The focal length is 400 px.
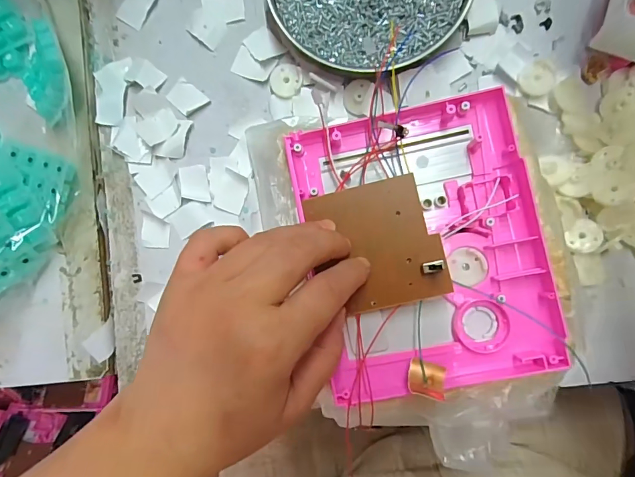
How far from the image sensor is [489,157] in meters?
0.242

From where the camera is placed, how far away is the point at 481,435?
9.22 inches

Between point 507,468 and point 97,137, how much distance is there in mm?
396

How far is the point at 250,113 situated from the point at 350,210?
0.110m

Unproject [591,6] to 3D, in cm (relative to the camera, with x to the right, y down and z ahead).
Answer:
(18.8, -15.9, 27.6)

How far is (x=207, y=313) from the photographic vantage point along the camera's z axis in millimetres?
176

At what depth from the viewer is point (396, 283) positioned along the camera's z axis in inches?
9.27

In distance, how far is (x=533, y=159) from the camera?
0.783 feet

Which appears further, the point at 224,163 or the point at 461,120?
the point at 224,163

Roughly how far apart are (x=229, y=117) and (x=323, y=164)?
0.085 m

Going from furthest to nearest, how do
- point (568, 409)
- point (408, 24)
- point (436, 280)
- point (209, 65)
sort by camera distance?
point (568, 409) → point (209, 65) → point (408, 24) → point (436, 280)

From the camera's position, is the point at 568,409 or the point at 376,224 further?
the point at 568,409

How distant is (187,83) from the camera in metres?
0.291

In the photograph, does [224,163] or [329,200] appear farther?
[224,163]

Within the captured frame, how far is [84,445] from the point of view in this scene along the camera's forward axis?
0.190m

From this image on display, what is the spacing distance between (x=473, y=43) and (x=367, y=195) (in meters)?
0.141

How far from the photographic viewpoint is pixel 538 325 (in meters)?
0.229

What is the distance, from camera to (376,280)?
0.237 meters

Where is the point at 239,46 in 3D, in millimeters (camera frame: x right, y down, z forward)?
(-56, -138, 290)

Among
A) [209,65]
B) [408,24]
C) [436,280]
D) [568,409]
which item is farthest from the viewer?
[568,409]

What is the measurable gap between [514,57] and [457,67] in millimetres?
38

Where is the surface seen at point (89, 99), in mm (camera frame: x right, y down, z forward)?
(-164, -100, 290)

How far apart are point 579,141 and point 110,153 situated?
1.070 feet
